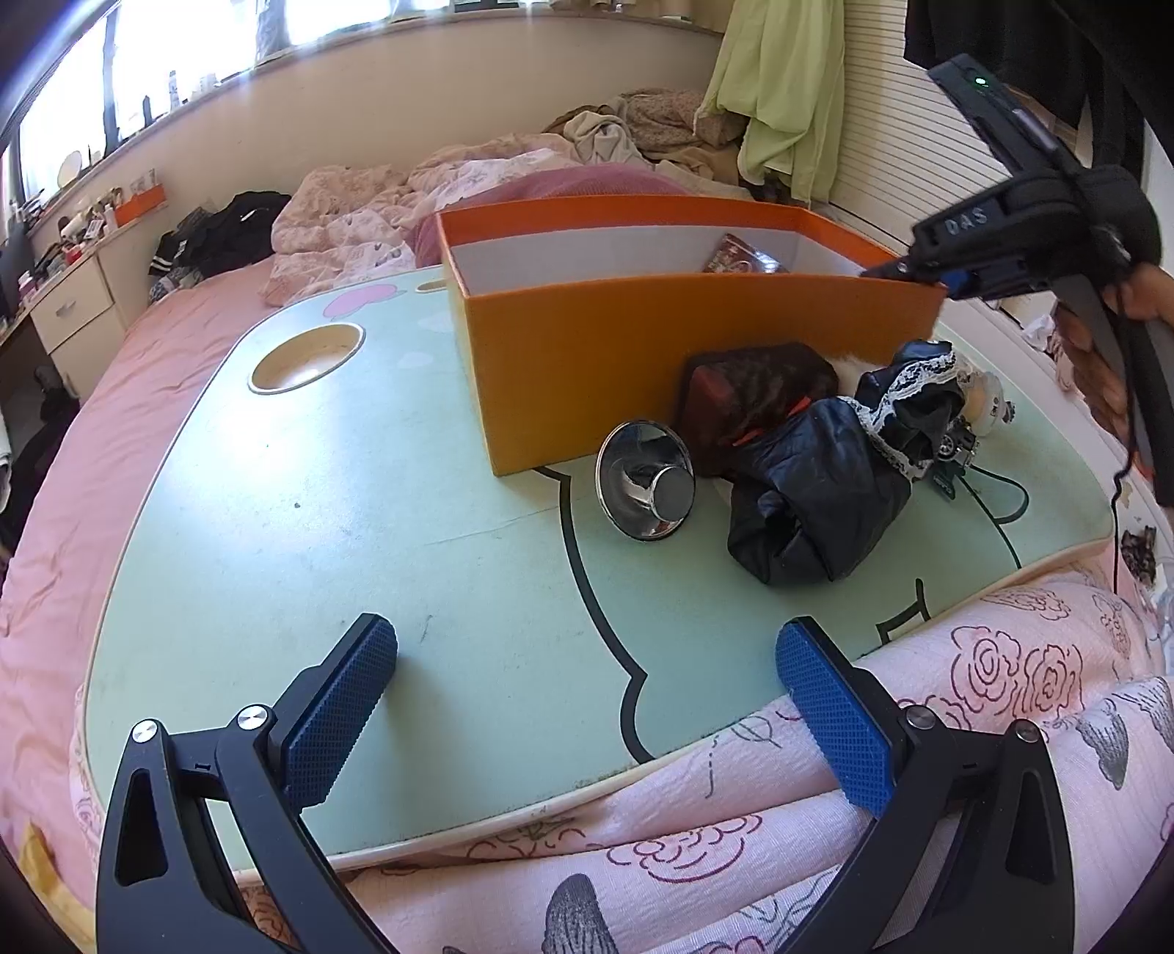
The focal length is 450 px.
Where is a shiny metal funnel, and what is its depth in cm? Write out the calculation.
Pixel: (646, 483)
Opposite edges: (628, 422), (660, 539)
Apparent span = √((660 - 628)² + (539 - 422)²) = 121 px
Real span ≈ 3.7 cm
Depth = focal length × real span / apparent span = 450 × 3.7 / 121 = 13.8 cm
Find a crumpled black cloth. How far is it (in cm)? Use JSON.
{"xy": [821, 500], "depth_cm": 10.4}
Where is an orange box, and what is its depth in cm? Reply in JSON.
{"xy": [660, 352], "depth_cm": 13.9}
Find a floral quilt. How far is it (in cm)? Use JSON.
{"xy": [783, 801], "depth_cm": 7.7}
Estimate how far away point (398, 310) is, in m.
0.260
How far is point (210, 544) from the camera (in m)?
0.133
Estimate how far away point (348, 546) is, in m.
0.135
